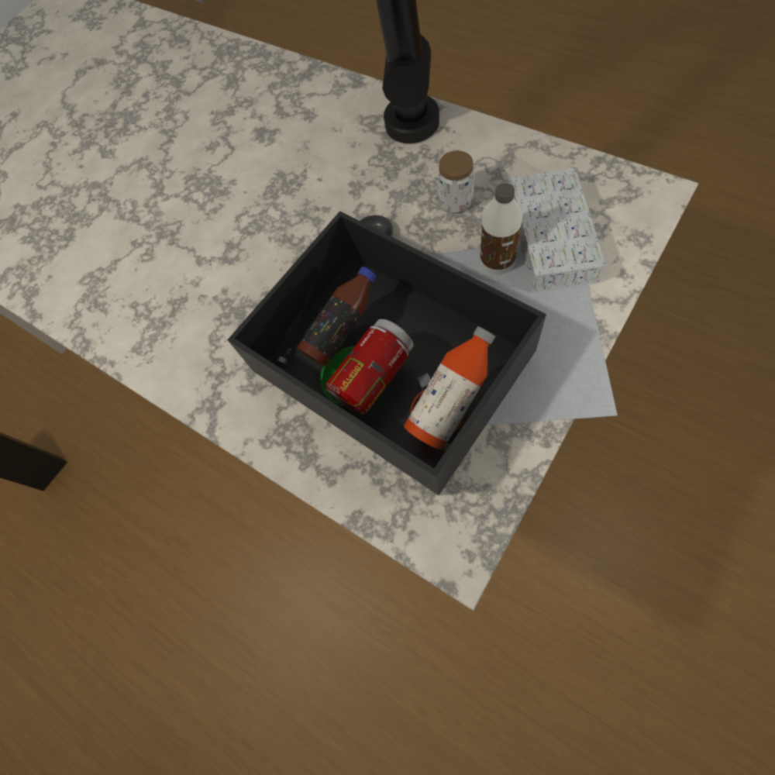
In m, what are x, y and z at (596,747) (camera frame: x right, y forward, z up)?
(0.560, 1.434, -0.966)

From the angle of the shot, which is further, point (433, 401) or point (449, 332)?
point (449, 332)

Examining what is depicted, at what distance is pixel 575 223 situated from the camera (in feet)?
3.092

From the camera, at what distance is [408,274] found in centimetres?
95.1

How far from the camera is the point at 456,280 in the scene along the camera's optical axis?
2.851 ft

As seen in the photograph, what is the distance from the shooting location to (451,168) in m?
0.968

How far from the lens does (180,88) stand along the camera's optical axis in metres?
1.305

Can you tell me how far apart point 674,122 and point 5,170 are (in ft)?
7.900

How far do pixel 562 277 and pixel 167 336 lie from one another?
733 millimetres

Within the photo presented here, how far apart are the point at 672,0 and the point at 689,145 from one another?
92.8cm

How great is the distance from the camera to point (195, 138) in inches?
48.36

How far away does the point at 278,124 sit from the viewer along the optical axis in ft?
3.979

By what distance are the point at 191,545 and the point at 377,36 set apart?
255.0cm

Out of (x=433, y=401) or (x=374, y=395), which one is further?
(x=374, y=395)

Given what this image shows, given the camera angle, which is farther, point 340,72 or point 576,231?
point 340,72

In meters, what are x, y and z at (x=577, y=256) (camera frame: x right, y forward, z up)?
(0.326, 0.915, 0.225)

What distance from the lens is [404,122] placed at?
44.02 inches
